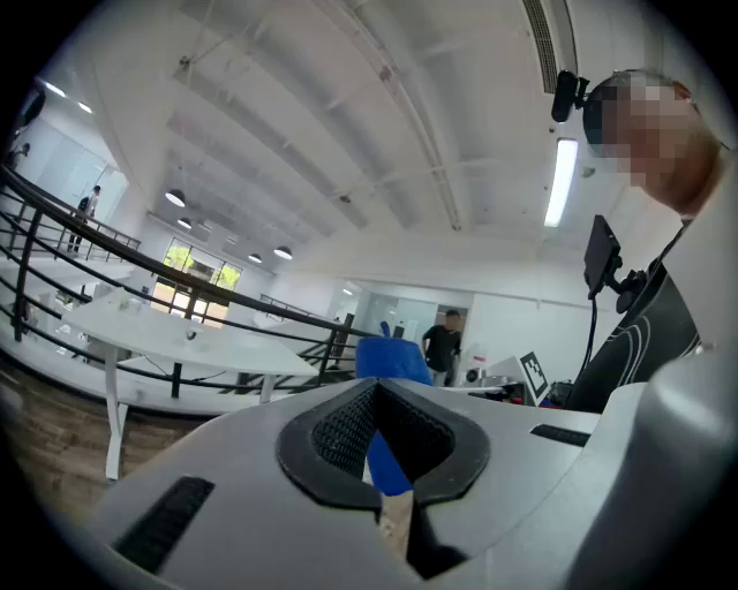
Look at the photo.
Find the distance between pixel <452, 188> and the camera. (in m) It's about 2.424 meters away.
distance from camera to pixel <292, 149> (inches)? About 106.6 inches from the camera.
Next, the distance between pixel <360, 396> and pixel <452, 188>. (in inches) roughly 125.8 inches
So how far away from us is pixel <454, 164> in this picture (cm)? Roughly 199.6 centimeters.
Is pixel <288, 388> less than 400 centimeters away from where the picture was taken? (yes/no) Yes.
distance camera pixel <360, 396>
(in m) I'd say 0.087 meters.
